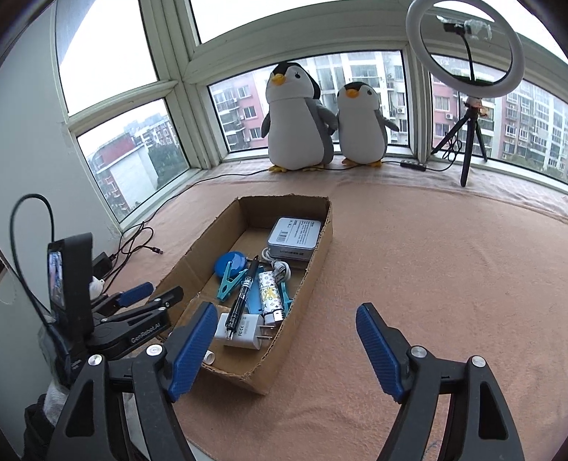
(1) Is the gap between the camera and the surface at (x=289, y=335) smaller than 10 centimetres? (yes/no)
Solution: no
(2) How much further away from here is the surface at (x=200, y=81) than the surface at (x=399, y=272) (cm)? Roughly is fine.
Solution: approx. 35 centimetres
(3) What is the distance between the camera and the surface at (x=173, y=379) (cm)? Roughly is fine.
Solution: approx. 6 centimetres
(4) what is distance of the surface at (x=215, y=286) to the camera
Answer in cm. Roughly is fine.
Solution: approx. 31 centimetres
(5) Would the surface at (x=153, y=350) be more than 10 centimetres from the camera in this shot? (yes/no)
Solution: no
